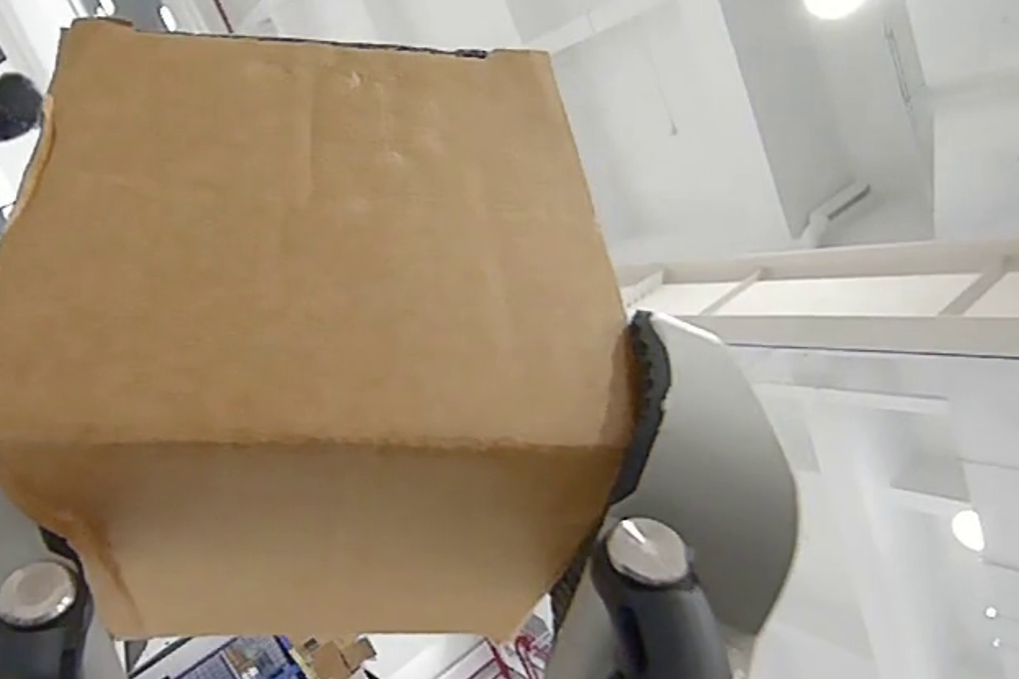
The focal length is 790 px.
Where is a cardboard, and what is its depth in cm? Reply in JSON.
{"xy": [229, 211], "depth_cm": 10.5}
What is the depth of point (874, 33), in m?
3.561
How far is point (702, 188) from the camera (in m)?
4.519
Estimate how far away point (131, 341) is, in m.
0.092
